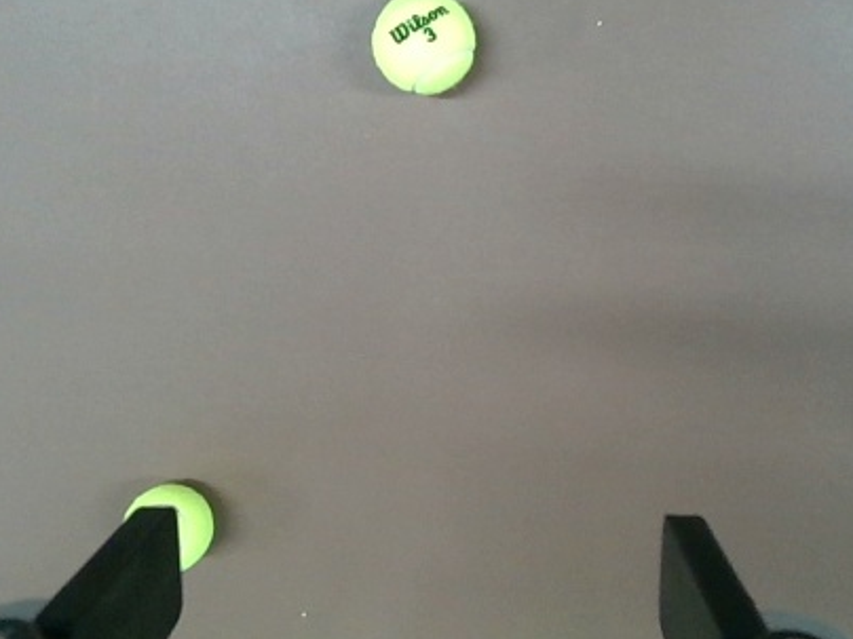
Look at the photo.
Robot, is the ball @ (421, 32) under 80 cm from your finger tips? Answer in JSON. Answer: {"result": true}
